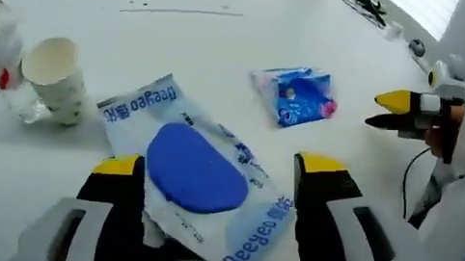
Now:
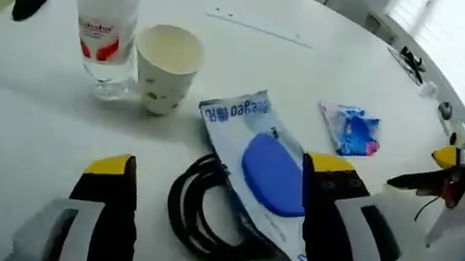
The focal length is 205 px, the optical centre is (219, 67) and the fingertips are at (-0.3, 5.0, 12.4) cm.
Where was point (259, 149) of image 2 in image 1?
[166, 141]
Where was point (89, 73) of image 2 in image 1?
[7, 102]
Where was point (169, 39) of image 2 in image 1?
[41, 53]
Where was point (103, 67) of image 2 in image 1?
[11, 94]
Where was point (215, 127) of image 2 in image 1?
[116, 126]
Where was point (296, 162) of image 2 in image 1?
[217, 148]
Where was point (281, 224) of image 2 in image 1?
[197, 223]
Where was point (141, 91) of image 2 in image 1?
[45, 106]
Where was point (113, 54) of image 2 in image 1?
[9, 81]
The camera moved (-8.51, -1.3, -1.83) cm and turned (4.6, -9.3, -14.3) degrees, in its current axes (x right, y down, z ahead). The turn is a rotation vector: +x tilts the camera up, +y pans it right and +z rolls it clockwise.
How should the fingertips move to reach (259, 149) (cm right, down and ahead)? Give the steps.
Same point in image 1: (166, 141)
Lens distortion: too large to triangulate
Depth: about 20.7 cm
Right of the camera: about 4.3 cm
Down from the camera: about 9.0 cm
From the fingertips = (right, down, depth) - fingertips = (4.3, 9.0, 20.7) - (-0.3, 5.0, 12.4) = (4.6, 4.0, 8.3) cm
If I closed now, would that point be between the fingertips? no
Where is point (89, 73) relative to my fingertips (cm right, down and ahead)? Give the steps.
Same point in image 1: (7, 102)
Lens distortion: too large to triangulate
Depth: about 18.1 cm
Right of the camera: about -13.5 cm
Down from the camera: about 0.7 cm
From the fingertips = (right, down, depth) - fingertips = (-13.5, 0.7, 18.1) - (-0.3, 5.0, 12.4) = (-13.2, -4.3, 5.7) cm
If I closed now, would that point be between the fingertips? no
